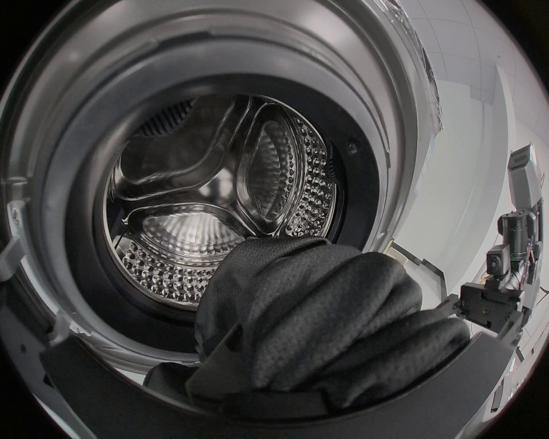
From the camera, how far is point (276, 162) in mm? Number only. 405
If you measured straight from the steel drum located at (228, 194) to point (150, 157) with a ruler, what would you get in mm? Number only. 200
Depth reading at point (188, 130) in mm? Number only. 258
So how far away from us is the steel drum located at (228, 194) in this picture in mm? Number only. 356
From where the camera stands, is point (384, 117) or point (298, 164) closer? point (384, 117)
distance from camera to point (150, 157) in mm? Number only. 242
